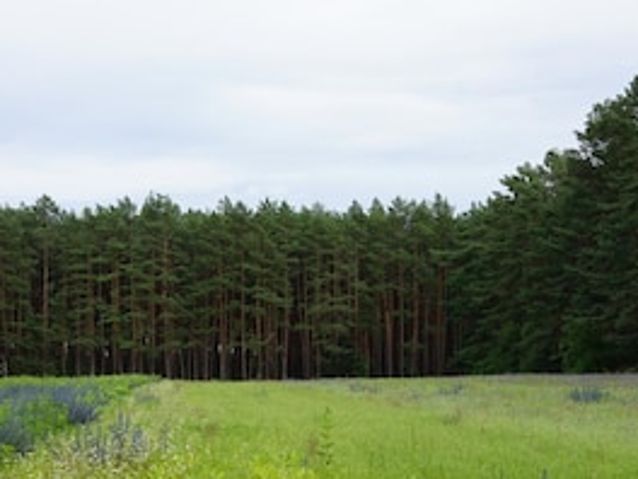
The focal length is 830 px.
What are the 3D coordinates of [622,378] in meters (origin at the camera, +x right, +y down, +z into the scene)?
(14.18, 6.59, 39.10)

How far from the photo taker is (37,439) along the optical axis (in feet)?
45.7

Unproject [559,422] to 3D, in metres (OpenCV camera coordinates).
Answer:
(5.20, 3.98, 17.91)

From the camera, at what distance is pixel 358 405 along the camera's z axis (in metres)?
27.2

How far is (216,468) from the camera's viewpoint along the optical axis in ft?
36.9

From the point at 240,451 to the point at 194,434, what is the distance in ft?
9.38

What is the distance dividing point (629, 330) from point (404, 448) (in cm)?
4845

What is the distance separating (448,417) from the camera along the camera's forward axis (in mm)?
19706

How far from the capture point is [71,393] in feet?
83.3

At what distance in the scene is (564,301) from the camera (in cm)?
7105

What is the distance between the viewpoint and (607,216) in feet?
211

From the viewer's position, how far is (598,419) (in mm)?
18381

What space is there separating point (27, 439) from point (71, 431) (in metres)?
3.06

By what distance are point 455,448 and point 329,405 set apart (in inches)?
542

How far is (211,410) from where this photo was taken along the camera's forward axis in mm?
23919

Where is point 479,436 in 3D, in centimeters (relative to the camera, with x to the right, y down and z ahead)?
(295, 363, 1511)

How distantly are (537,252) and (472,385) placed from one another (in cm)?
3443
